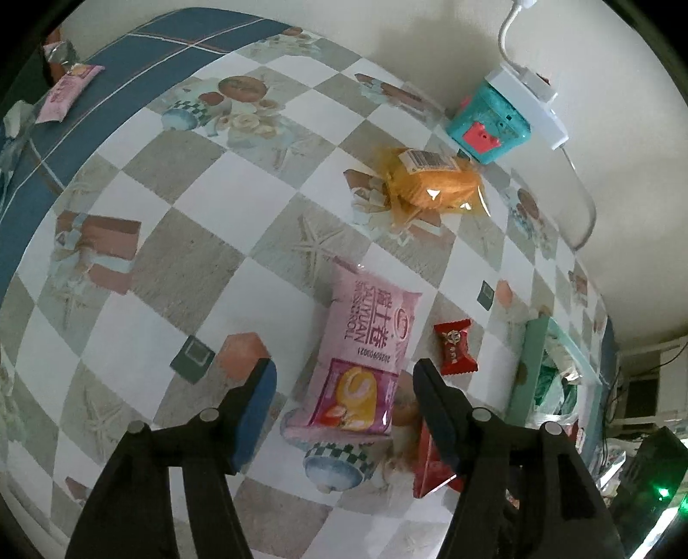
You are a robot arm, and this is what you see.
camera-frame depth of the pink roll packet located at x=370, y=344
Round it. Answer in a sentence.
The range from the camera to the pink roll packet located at x=370, y=344 is 14 cm.
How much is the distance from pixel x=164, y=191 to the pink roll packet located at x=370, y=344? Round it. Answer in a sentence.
A straight line from pixel x=164, y=191 to the pink roll packet located at x=370, y=344 would be 17 cm long.
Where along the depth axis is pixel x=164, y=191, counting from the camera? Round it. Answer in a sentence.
From the lens, pixel x=164, y=191 is about 14 cm away.
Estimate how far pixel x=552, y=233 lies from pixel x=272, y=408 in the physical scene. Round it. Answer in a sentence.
The actual distance between pixel x=272, y=408 and pixel x=552, y=233 is close to 45 cm.
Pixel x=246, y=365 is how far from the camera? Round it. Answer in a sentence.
The z-distance from the camera to pixel x=246, y=365 is 14 cm.
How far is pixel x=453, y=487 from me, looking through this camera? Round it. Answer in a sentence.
The distance from the camera to pixel x=453, y=487 comes out to 17 cm.
